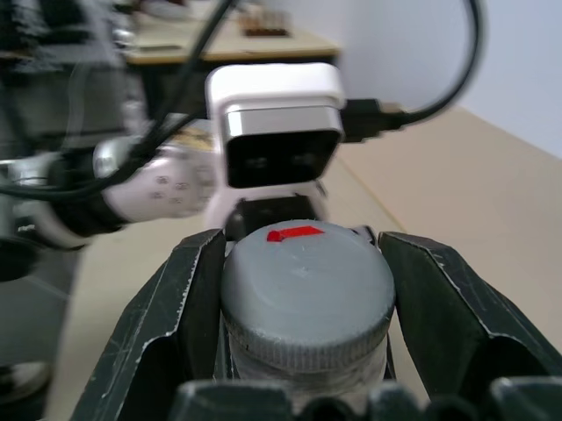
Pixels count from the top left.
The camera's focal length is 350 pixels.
At which pixel can you see the lid, and how far away, in millimeters? (305,295), 86 millimeters
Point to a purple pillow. This photo doesn't show any purple pillow.
